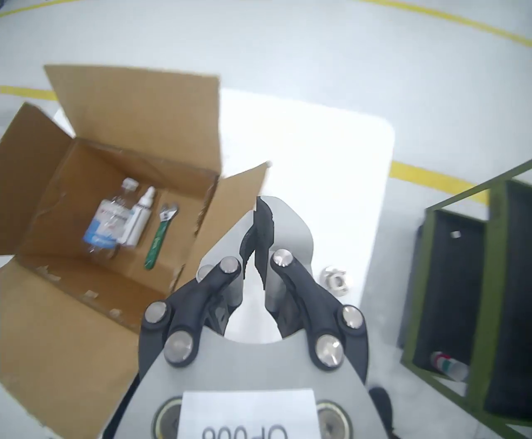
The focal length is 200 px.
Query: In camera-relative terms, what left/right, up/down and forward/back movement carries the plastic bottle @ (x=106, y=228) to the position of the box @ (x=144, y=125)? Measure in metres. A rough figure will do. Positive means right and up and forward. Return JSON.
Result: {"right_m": 0.15, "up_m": 0.16, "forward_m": -0.12}
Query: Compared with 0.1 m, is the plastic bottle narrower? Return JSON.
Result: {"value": true}
